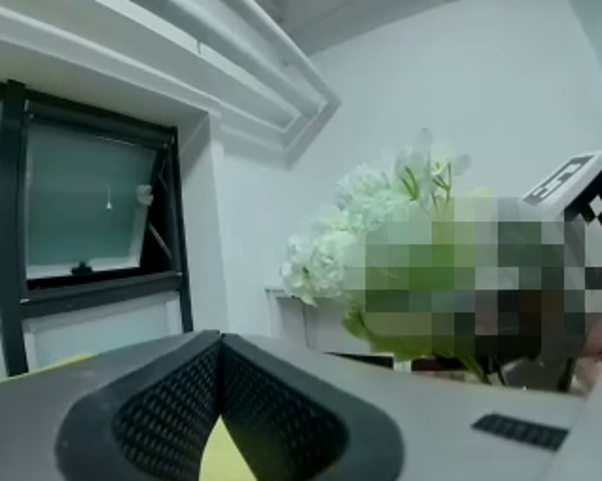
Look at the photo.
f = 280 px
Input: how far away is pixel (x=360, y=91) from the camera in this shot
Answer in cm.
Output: roughly 193.9 cm
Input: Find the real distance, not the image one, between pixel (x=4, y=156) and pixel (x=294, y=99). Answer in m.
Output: roughly 1.710 m
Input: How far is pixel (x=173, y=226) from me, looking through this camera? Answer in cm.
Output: roughly 141.9 cm
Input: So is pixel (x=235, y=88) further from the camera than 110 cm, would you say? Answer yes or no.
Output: yes
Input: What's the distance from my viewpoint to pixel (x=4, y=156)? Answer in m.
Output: roughly 0.621 m
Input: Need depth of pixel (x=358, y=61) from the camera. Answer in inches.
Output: roughly 75.4 in
